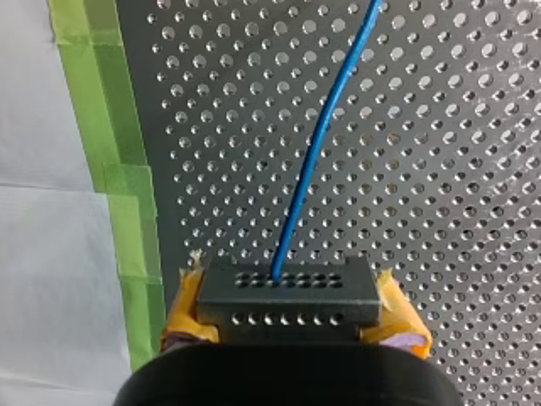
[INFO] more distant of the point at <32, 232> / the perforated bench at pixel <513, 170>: the point at <32, 232>
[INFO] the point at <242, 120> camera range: 386 mm
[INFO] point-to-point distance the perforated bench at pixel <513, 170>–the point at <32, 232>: 405 mm
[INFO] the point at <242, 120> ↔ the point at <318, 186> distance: 78 mm
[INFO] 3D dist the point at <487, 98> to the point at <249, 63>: 169 mm
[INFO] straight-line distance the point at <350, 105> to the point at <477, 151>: 99 mm
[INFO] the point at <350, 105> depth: 371 mm
